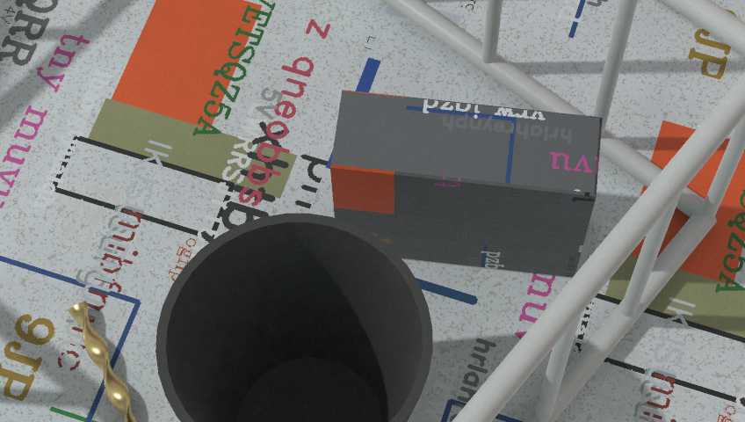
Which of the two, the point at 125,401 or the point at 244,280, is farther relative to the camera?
the point at 125,401

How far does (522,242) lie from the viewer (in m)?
0.551

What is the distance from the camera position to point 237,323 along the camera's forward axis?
52.0 cm

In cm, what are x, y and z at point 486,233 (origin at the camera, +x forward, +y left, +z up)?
(54.8, -3.9, -0.8)

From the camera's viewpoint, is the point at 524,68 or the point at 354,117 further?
the point at 524,68

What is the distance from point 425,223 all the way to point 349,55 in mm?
95

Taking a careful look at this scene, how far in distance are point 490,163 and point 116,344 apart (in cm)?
15.1

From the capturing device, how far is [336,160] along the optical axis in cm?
51.6

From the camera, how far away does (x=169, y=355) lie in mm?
471

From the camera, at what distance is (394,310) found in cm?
49.5

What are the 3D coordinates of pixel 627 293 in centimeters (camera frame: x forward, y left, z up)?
(54.3, -8.6, -2.8)

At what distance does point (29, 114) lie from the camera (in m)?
0.604

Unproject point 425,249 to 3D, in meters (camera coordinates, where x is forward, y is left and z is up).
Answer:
(0.567, -0.019, -0.013)

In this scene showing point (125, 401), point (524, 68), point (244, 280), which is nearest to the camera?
point (244, 280)

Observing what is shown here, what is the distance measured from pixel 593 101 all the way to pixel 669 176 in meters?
0.151

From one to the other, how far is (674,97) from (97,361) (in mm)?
233

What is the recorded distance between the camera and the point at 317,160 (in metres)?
0.595

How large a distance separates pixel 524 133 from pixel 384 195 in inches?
1.98

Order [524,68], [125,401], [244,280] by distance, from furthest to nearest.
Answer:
[524,68], [125,401], [244,280]

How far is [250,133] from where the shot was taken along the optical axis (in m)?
0.600

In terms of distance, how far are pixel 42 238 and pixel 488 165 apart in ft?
0.565

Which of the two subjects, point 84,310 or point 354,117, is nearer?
point 354,117

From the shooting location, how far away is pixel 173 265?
578mm
